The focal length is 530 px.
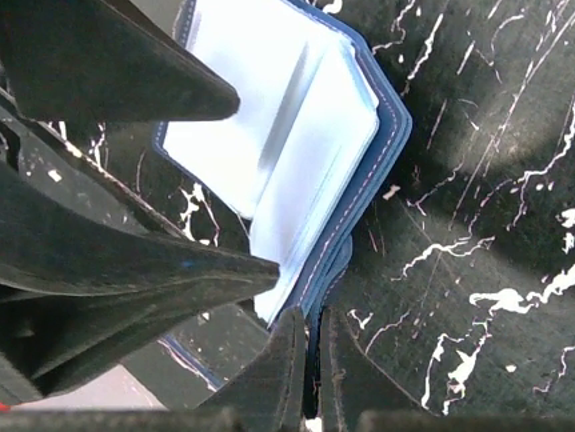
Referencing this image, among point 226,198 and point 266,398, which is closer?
point 266,398

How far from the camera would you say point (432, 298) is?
21.6 centimetres

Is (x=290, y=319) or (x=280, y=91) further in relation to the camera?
(x=280, y=91)

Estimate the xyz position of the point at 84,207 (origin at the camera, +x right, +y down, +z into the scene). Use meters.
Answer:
(-0.134, -0.005, 0.357)

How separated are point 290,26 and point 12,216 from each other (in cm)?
15.2

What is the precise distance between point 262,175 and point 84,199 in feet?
0.555

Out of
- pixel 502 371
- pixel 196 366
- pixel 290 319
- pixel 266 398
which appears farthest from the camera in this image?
pixel 196 366

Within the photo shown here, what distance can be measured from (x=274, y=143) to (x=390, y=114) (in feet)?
0.280

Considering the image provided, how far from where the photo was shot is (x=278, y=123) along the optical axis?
0.732 ft

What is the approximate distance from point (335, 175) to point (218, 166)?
0.354 ft

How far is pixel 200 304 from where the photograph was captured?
165mm

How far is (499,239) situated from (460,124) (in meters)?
0.045

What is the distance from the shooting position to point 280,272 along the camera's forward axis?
0.185 metres

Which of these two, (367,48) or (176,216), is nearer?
(367,48)

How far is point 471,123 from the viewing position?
0.188 m

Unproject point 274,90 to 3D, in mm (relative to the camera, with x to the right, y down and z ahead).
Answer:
(-5, -52, 221)

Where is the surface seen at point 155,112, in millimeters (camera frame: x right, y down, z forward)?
(-49, -38, 201)

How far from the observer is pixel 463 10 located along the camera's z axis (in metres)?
0.180

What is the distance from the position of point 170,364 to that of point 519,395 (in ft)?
0.732

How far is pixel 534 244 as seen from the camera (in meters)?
0.186

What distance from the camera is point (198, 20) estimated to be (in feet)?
0.799

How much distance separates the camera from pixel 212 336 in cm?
31.5

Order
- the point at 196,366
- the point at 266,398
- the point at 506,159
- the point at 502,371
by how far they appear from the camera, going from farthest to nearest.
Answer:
the point at 196,366, the point at 502,371, the point at 506,159, the point at 266,398
